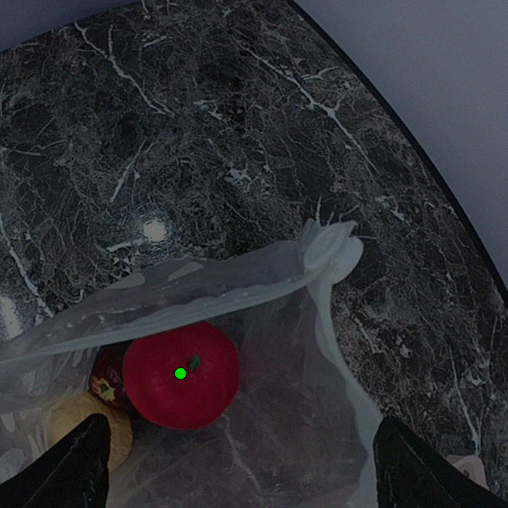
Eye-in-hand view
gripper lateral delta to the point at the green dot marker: left: 3.6 cm
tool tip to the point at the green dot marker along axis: 8.9 cm
